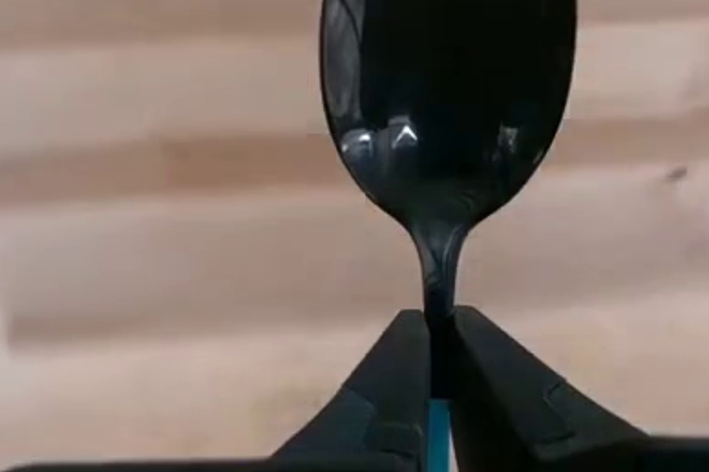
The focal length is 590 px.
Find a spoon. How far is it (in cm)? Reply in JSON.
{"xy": [448, 10], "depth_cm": 9.2}
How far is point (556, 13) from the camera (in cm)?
9.3
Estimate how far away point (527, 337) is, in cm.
19.1
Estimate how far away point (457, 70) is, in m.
0.094
